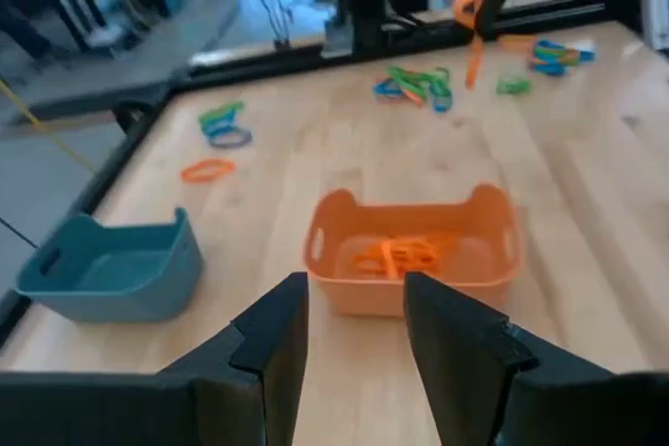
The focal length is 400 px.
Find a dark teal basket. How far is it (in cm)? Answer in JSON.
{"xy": [107, 274], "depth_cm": 42.2}
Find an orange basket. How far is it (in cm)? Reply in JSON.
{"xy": [481, 262], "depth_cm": 33.1}
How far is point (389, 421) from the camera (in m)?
0.264
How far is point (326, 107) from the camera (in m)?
0.581
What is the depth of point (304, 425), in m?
0.274
